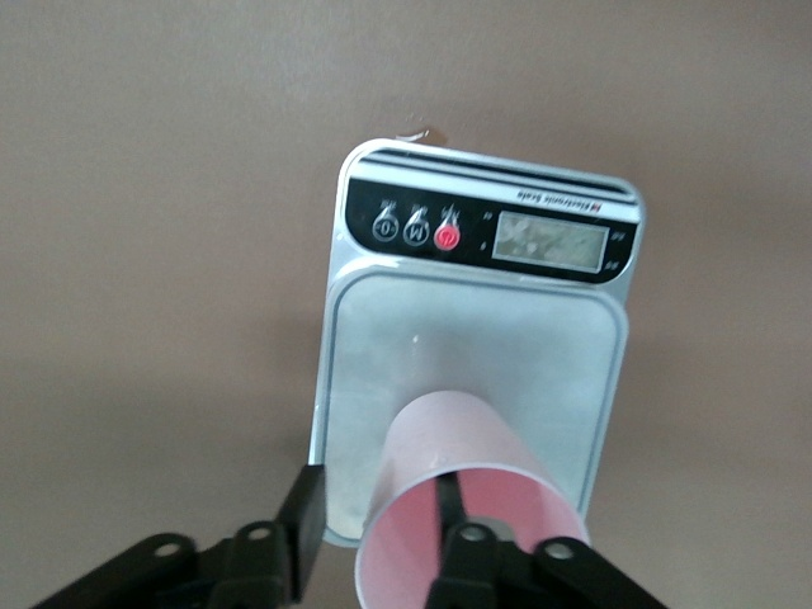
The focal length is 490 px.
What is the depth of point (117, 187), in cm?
23.6
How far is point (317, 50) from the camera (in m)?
0.227
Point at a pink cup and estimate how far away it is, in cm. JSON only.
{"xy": [447, 432], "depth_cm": 17.7}
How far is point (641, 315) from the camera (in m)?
0.267
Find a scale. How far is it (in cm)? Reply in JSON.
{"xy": [480, 275], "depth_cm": 22.8}
